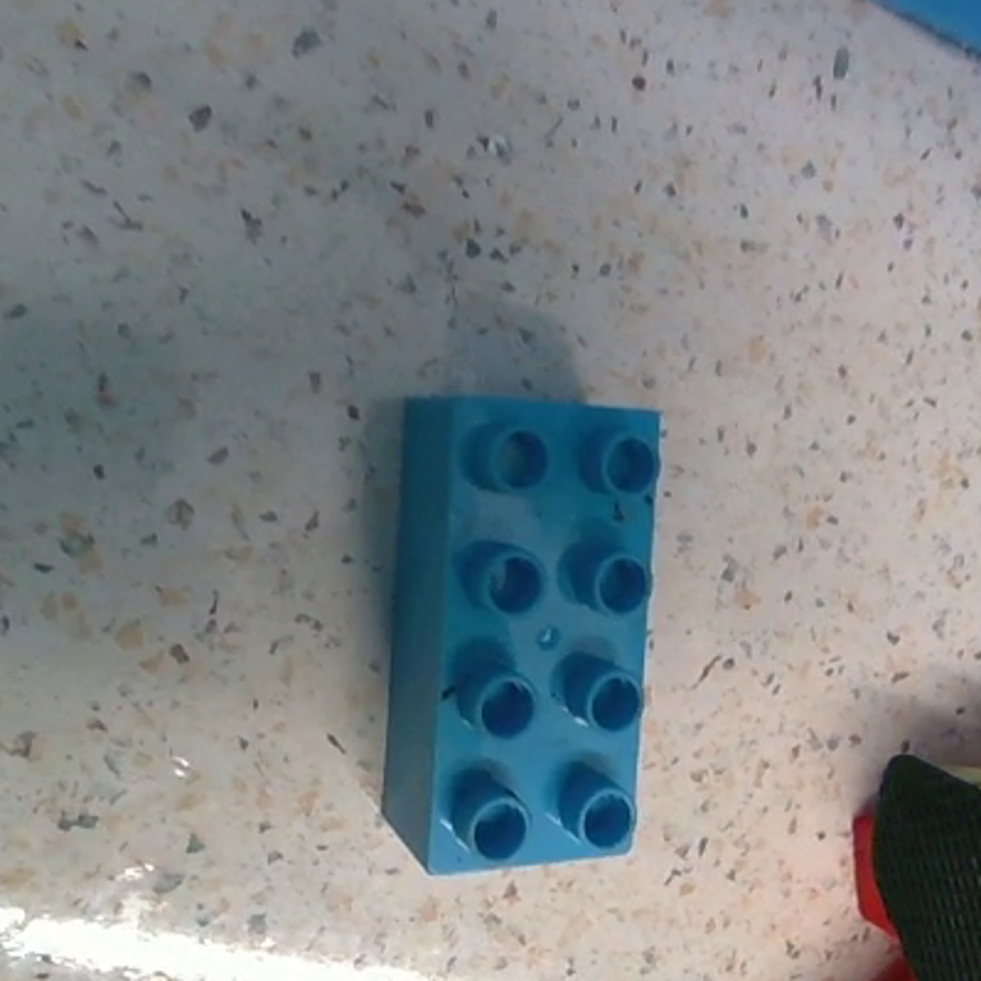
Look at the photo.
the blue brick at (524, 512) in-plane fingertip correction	1.4 centimeters right / 0.8 centimeters up.
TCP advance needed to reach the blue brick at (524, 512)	4.4 centimeters.
